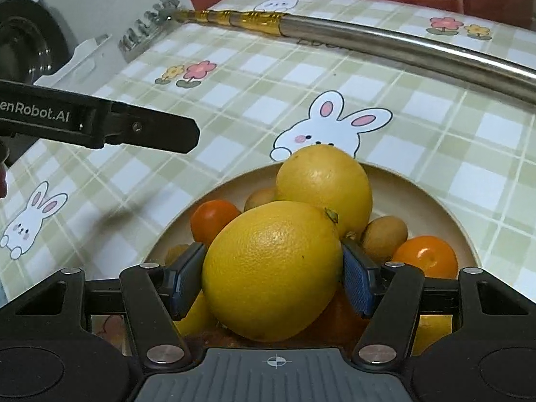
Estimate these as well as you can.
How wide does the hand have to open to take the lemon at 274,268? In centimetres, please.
5.4cm
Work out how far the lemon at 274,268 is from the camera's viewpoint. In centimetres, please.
About 11.2cm from the camera.
